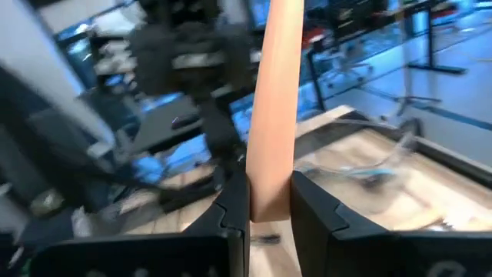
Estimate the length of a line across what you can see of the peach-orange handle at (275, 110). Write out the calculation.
True span ≈ 1.8 cm
Edges: (253, 109), (296, 112)
Apparent span = √((296 − 253)² + (112 − 109)²) = 43 px
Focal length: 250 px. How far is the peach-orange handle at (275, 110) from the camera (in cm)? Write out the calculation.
Depth = focal length × true span / apparent span = 250 × 1.8 / 43 = 10.5 cm
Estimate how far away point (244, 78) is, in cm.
25.6
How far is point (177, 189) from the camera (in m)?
0.63
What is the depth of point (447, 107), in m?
2.11
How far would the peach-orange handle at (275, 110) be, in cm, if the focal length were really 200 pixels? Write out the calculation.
Depth = focal length × true span / apparent span = 200 × 1.8 / 43 = 8.4 cm
